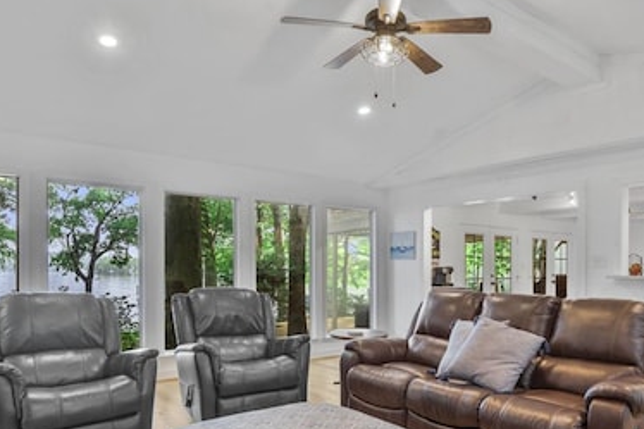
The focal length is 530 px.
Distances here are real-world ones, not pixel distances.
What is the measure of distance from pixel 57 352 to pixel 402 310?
4.69m

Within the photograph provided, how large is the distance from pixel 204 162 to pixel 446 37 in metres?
3.07

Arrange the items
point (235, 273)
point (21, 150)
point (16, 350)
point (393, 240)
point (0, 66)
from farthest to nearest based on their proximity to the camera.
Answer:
point (393, 240)
point (235, 273)
point (21, 150)
point (0, 66)
point (16, 350)

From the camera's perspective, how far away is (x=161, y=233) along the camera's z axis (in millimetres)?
5857

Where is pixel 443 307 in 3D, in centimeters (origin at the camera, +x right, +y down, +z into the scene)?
(93, 71, 389)

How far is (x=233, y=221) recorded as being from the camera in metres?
6.45

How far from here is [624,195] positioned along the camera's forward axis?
4901 millimetres

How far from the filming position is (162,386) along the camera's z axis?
5.34 metres

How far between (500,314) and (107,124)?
3926 millimetres

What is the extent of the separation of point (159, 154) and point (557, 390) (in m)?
4.57

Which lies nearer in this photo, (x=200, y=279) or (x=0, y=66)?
(x=0, y=66)

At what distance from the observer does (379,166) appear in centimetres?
700

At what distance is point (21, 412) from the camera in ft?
9.77

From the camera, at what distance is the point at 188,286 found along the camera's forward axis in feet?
19.8

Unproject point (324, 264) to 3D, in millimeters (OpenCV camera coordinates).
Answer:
(57, 688, 7112)

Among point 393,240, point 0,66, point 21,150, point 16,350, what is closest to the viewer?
point 16,350

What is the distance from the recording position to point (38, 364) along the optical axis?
3536 mm

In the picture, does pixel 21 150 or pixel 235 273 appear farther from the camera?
pixel 235 273

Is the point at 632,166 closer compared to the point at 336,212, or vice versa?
the point at 632,166

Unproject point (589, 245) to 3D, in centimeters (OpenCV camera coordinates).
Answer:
(272, 31, 509)

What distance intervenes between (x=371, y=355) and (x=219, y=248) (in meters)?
3.05

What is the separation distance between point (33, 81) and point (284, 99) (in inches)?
79.2

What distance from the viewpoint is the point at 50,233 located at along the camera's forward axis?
5319 millimetres
